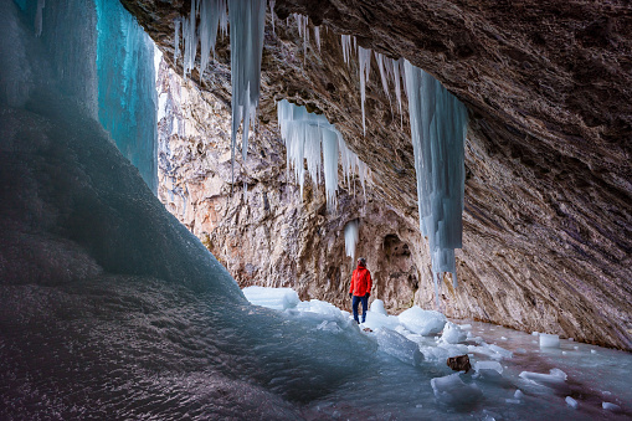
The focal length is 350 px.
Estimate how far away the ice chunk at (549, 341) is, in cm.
548.4
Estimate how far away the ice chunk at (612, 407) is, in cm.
278.5
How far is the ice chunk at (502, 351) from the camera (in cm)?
506.4
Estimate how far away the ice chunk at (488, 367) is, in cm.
390.5
